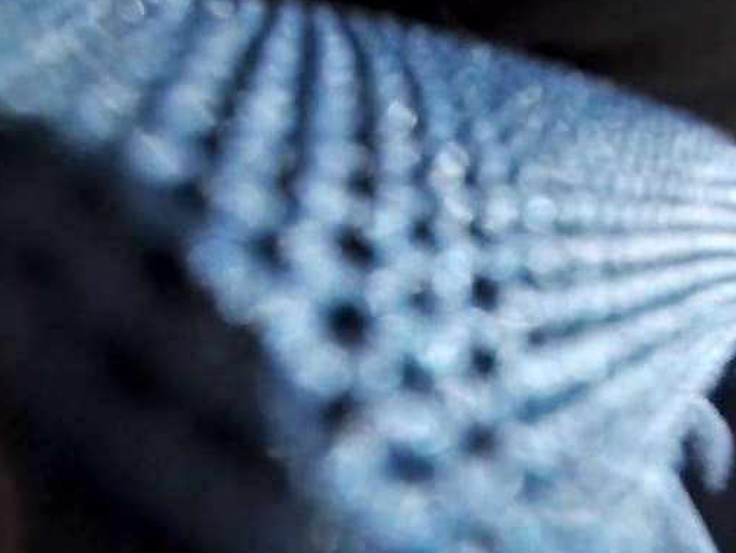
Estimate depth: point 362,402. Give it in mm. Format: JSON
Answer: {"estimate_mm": 63}
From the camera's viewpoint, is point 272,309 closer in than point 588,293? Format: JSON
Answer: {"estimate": true}
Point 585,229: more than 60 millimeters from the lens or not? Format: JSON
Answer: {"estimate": true}
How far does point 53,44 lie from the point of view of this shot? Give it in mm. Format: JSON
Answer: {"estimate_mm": 78}
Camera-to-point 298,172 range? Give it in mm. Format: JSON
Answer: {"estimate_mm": 79}
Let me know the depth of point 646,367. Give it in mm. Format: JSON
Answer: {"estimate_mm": 85}
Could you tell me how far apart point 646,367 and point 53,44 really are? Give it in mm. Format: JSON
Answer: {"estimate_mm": 121}
